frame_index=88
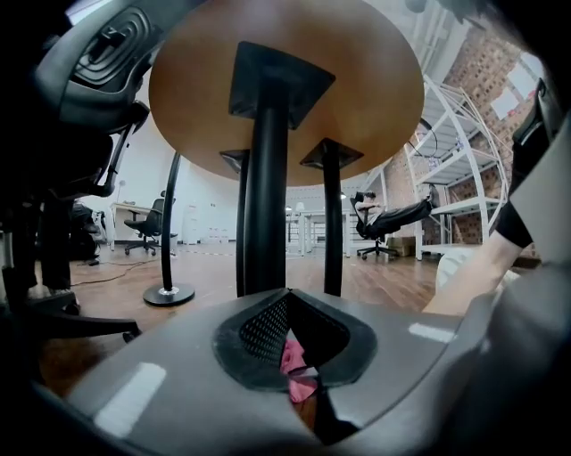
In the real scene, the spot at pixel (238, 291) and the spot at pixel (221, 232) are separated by 433.6 cm, point to point.
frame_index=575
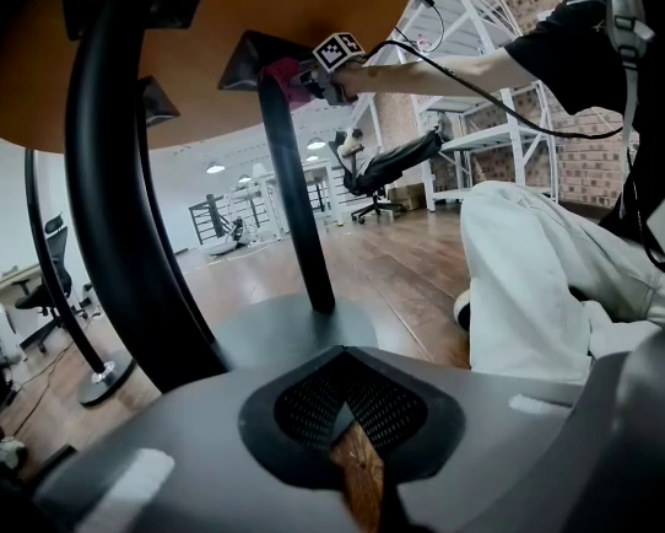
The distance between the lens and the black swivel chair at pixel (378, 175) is 165.7 cm.
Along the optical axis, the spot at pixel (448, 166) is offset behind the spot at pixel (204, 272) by 35.0 cm.
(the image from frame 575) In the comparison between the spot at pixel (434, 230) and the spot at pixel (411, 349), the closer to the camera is the spot at pixel (411, 349).
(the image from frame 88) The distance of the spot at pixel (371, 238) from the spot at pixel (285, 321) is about 211.9 cm.
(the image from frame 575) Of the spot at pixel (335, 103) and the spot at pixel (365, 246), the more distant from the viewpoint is the spot at pixel (365, 246).
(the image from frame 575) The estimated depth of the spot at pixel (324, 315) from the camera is 53.9 cm.
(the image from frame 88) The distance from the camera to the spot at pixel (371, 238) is 181.0 cm.
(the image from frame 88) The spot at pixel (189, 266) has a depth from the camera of 116.6 cm.
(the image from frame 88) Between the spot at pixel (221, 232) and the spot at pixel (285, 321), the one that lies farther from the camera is the spot at pixel (221, 232).
